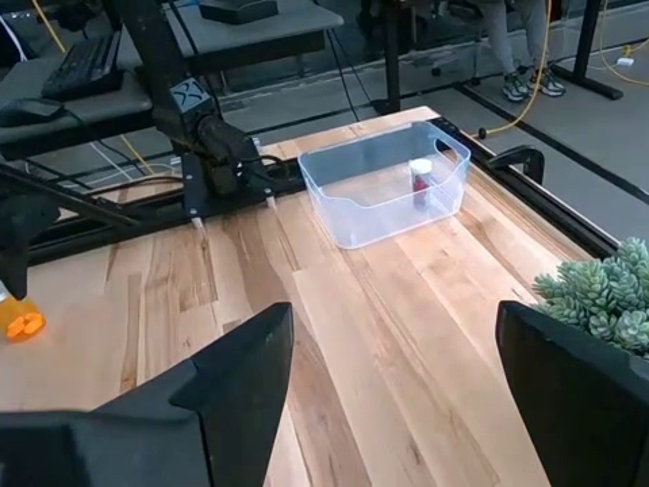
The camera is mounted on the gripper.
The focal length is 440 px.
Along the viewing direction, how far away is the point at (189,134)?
21.8 inches
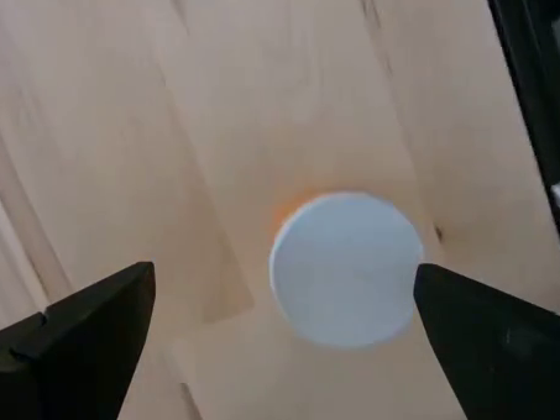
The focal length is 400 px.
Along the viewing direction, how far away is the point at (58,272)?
7.1 inches
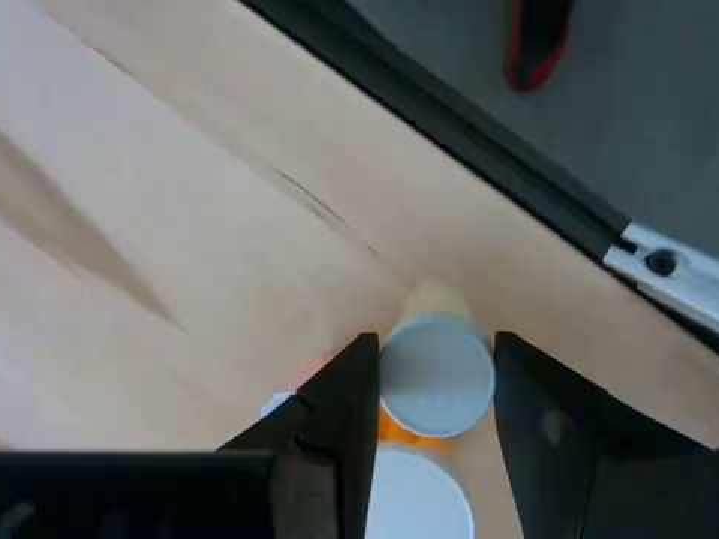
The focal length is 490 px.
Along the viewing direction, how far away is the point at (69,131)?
8.4 inches
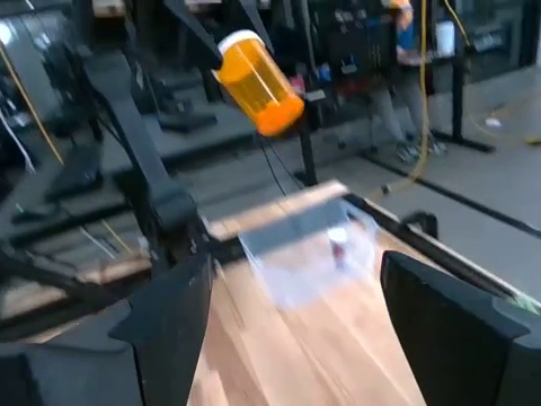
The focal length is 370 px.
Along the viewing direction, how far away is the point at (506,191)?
91.5 inches
